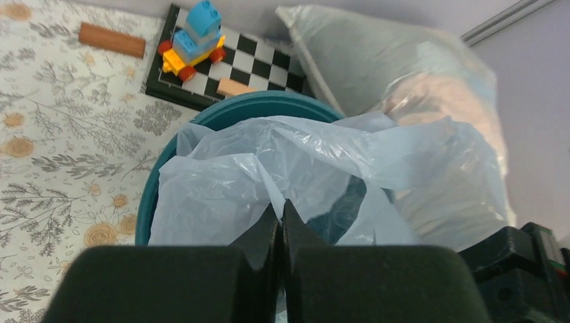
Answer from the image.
From the viewpoint of this photo, the spot at pixel column 525, row 57 is 61 centimeters away.
In this photo, of the spot at pixel column 537, row 144 and the spot at pixel column 519, row 299, the more distant one is the spot at pixel column 537, row 144.
The range from the camera to the spot at pixel column 84, row 81 is 44 centimeters.
The distance separating the spot at pixel column 537, row 144 and the spot at pixel column 124, row 21 is roughly 84 centimeters.
